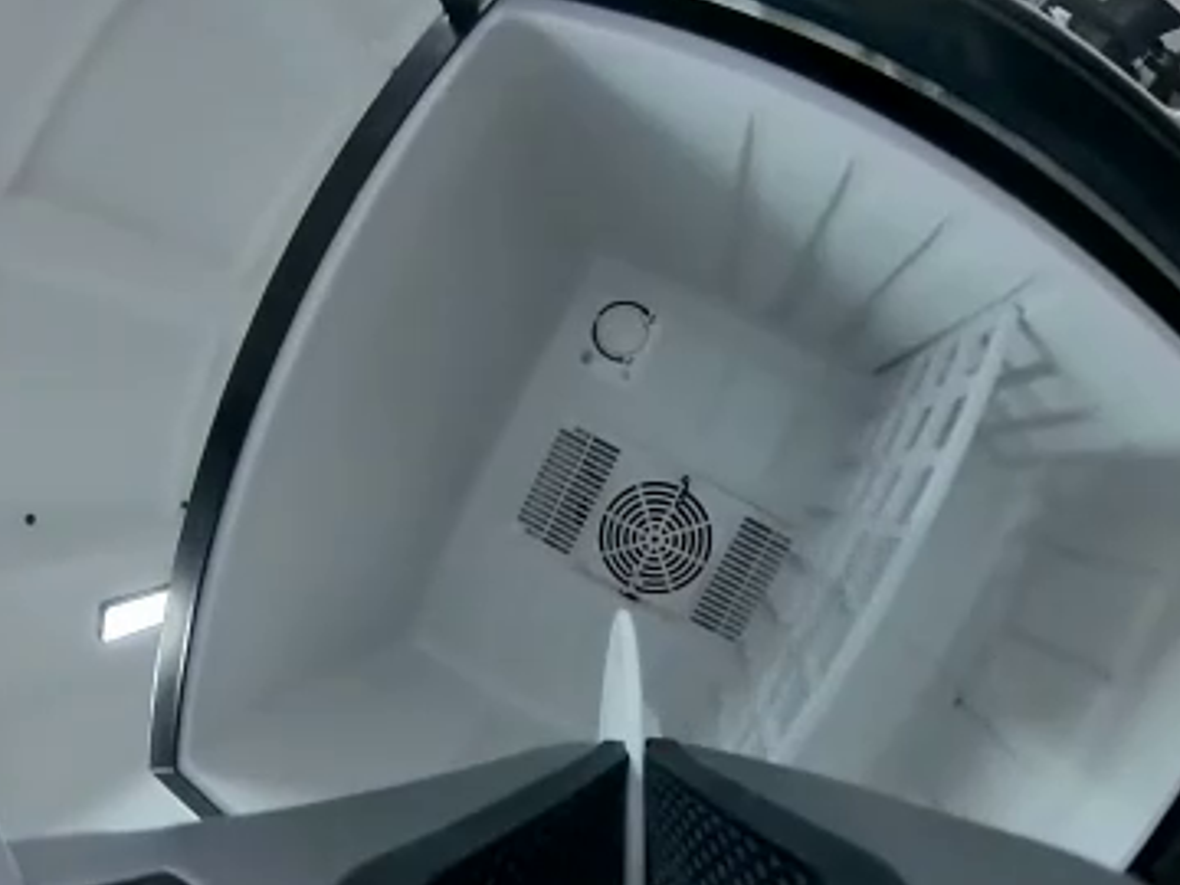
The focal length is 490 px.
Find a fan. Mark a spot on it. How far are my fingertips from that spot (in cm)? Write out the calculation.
Where the fingertips would meet: pixel (618, 739), depth ≈ 10.7 cm
Fan: pixel (653, 532), depth ≈ 36.0 cm
Forward = object depth - fingertip depth = 36.0 - 10.7 = 25.3 cm
Right of the fingertips ≈ 1.1 cm
Down from the fingertips ≈ -3.4 cm
Straight-line distance = √(forward² + right² + down²) = √(25.3² + 1.1² + (-3.4)²) = 25.6 cm
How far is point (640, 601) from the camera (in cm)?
36.6
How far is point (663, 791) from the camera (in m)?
0.095
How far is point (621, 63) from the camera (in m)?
0.153
